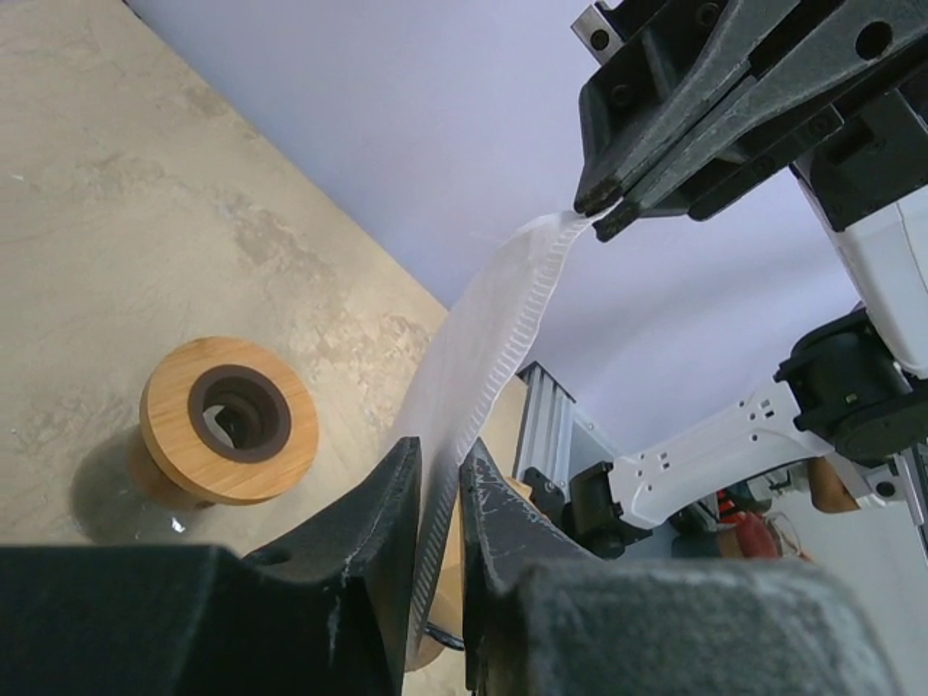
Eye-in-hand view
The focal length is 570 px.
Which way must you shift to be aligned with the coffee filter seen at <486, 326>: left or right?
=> right
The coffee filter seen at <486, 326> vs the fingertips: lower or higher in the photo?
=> higher
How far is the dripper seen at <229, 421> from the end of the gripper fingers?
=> approx. 237 mm
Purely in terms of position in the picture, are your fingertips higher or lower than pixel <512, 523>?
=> higher
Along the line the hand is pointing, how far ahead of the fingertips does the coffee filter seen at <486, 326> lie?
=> approx. 17 mm
